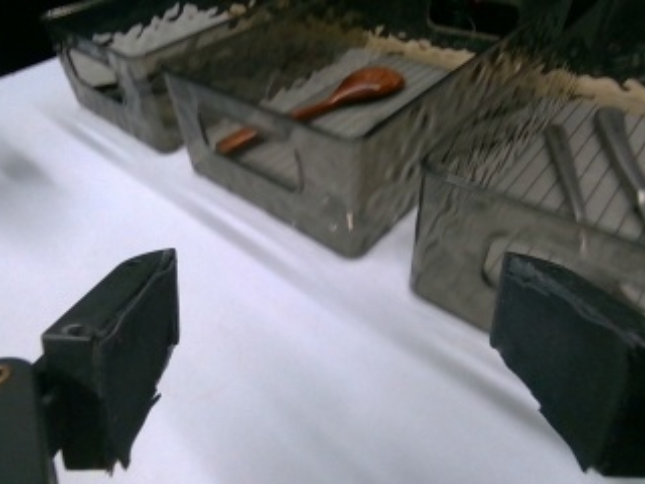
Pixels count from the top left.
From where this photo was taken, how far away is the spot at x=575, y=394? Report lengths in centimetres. 7.5
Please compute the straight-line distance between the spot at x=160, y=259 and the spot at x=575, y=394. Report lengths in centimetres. 7.8
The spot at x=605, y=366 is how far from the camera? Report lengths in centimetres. 6.9
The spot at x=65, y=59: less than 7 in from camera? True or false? false
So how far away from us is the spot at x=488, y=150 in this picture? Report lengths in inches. 9.6
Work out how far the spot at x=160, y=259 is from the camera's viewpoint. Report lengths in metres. 0.086
